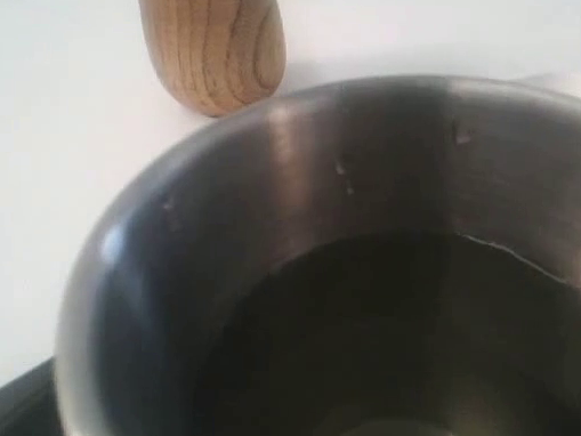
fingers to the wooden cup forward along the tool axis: 19.7 cm
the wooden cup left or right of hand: Left
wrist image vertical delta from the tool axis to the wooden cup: Up 6.5 cm
